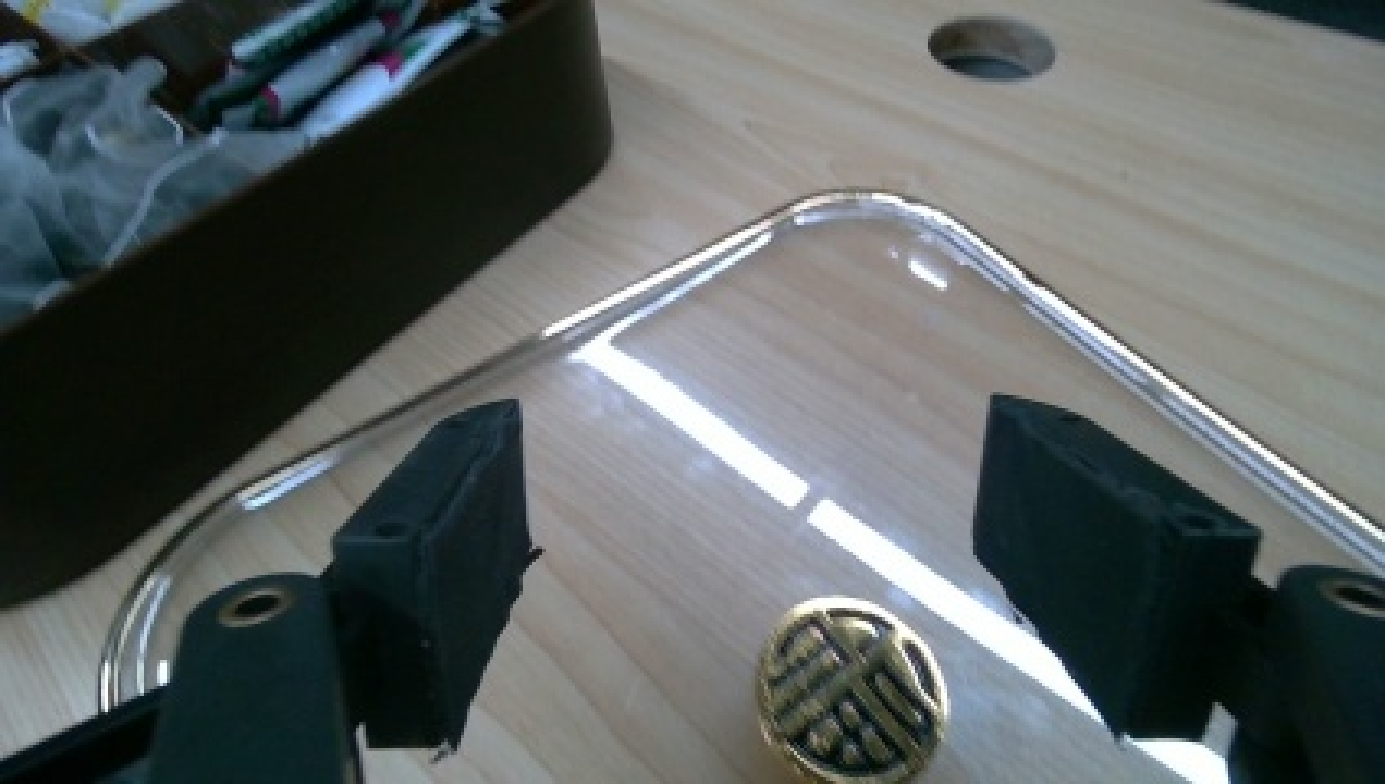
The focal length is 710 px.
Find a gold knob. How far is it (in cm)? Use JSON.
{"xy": [850, 684], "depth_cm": 12.2}
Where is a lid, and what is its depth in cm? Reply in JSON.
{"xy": [916, 328], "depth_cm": 20.6}
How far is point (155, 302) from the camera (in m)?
0.153
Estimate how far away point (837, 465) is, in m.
0.182
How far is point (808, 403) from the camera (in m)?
0.193
